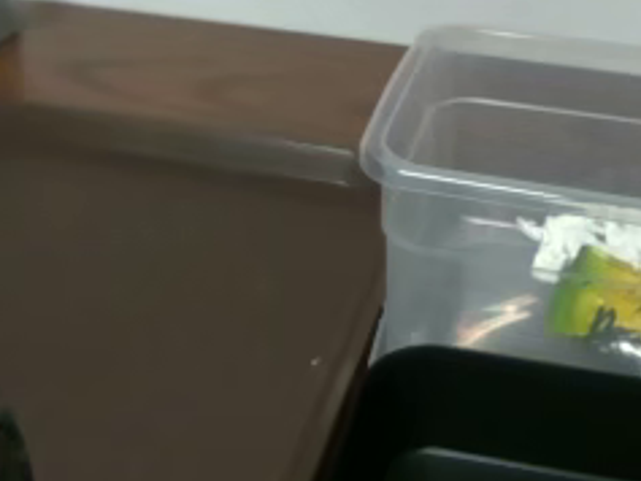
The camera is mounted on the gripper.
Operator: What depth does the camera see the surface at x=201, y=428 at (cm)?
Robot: 32.7 centimetres
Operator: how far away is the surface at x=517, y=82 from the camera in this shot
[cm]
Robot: 37.5 centimetres
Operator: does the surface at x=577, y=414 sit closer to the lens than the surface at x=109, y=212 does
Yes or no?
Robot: Yes
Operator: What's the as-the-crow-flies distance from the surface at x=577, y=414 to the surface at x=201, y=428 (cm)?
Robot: 13.2 centimetres
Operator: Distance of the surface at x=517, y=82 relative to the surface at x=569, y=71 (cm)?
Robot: 2.3 centimetres
